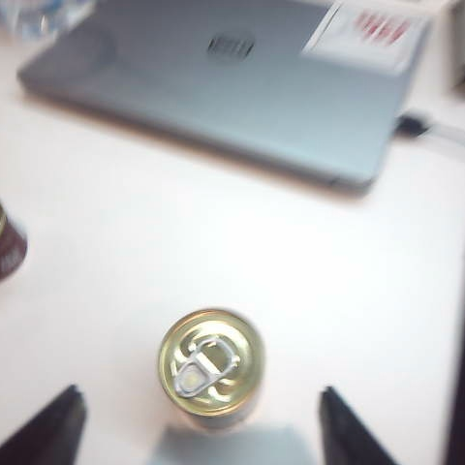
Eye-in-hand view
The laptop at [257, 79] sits 329 millimeters from the gripper's fingertips.
